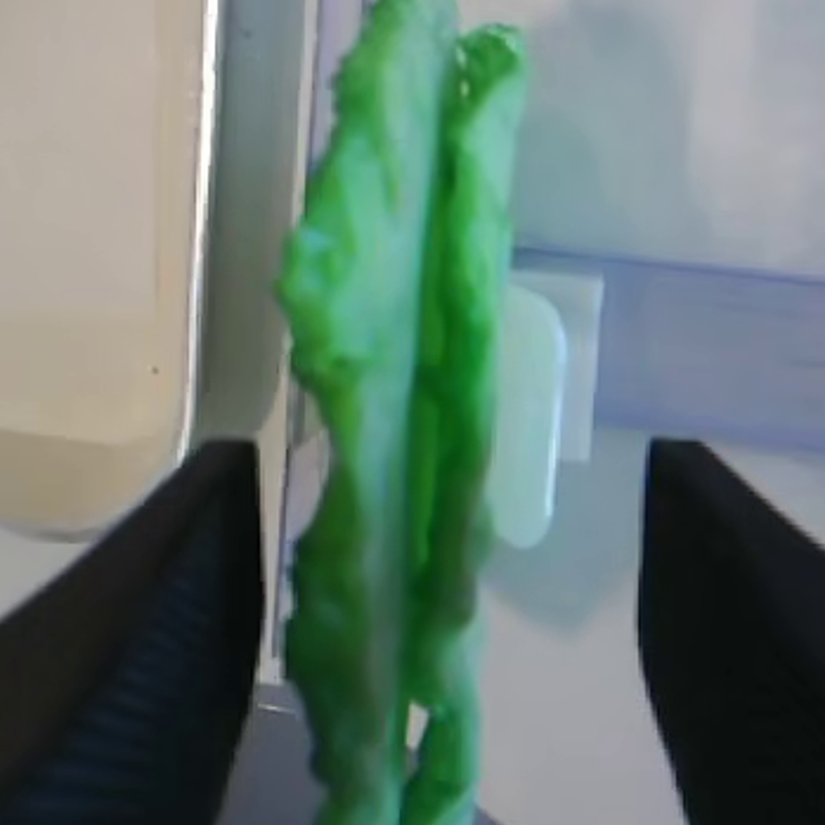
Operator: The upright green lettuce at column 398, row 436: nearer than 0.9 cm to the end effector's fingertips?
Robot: Nope
